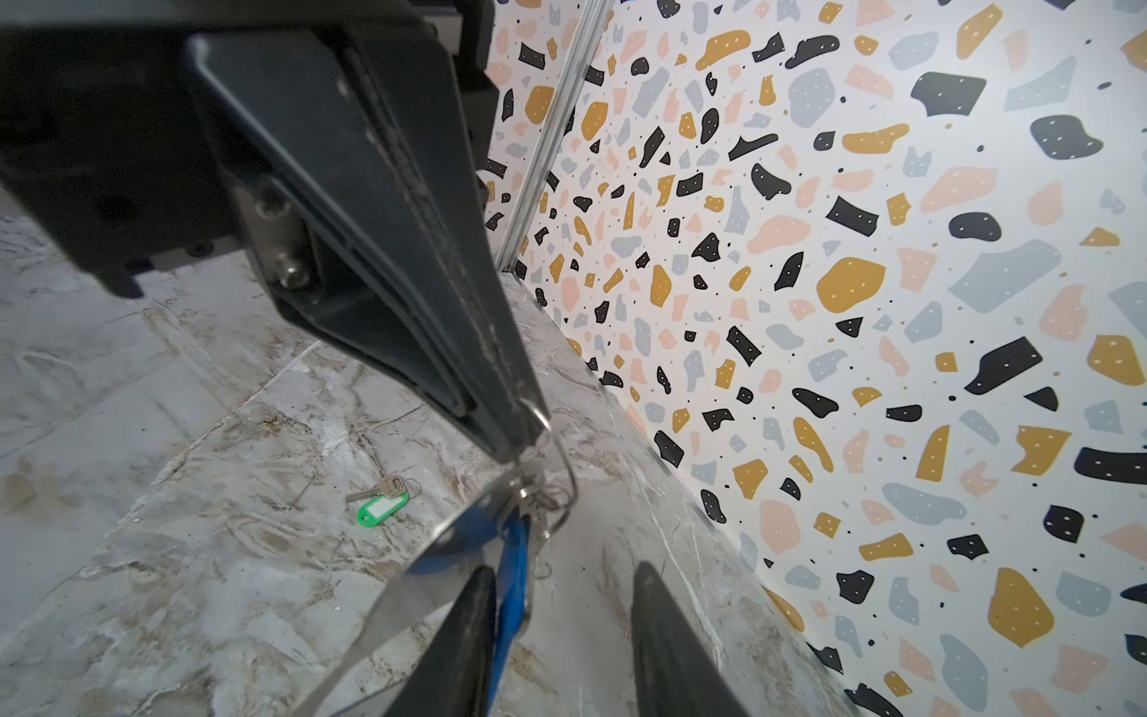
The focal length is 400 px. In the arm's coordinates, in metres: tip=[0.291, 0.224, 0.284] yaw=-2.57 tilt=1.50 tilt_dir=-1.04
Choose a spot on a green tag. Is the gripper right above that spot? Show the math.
Green tag: at (384, 506)
Where the gripper would land: below the image
Error right in the image ~ -0.056 m
Error up in the image ~ 0.200 m
Image right, in the arm's axes = (cos(yaw), sin(yaw)) = (cos(-2.57), sin(-2.57)) = (-0.841, -0.541)
Image up, in the arm's axes = (-sin(yaw), cos(yaw)) = (0.541, -0.841)
Move = error right * image right + error up * image up = -0.056 * (-0.841, -0.541) + 0.200 * (0.541, -0.841) = (0.155, -0.138) m
Target = tip + move = (0.291, 0.224) + (0.155, -0.138) = (0.446, 0.086) m
Length of the move = sqrt(0.155**2 + (-0.138)**2) = 0.208 m
Lined up (within 0.02 m)? 0.208 >= 0.02, so no
